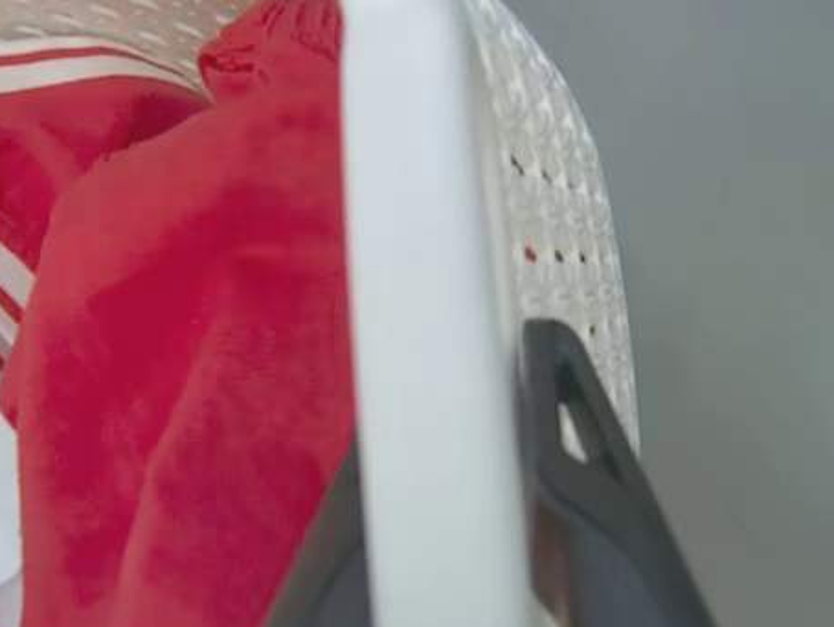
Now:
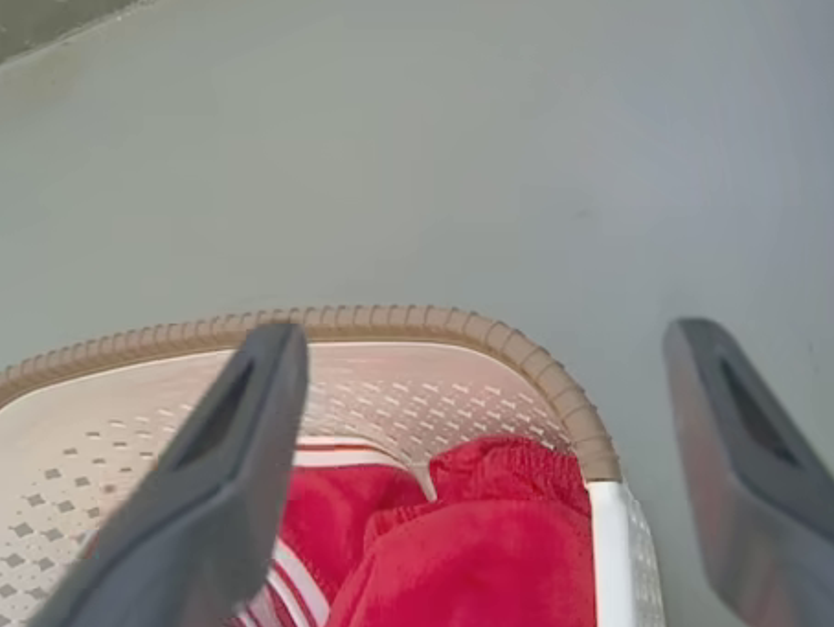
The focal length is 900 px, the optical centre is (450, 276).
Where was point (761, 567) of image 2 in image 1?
on the gripper
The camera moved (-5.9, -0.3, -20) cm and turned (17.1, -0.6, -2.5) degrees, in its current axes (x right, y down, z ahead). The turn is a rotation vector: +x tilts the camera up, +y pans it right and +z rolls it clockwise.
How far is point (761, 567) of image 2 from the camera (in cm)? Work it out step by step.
In image 1: it moves with the camera, so can't triangulate
Estimated depth ≈ 8.1 cm
